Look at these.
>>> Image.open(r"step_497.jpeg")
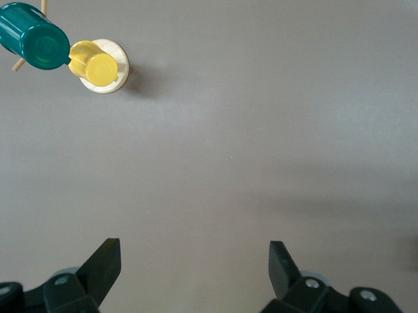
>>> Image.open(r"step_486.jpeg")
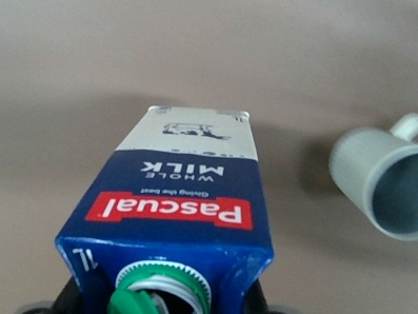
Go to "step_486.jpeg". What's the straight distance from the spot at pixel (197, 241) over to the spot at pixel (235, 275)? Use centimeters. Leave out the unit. 1.7
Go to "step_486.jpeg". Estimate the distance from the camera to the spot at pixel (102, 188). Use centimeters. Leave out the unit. 15.9
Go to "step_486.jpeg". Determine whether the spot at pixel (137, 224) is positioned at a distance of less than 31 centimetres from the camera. yes
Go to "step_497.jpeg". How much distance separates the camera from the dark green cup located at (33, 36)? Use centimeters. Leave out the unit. 39.1
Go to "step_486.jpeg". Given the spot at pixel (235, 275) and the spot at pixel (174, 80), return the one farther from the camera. spot at pixel (174, 80)
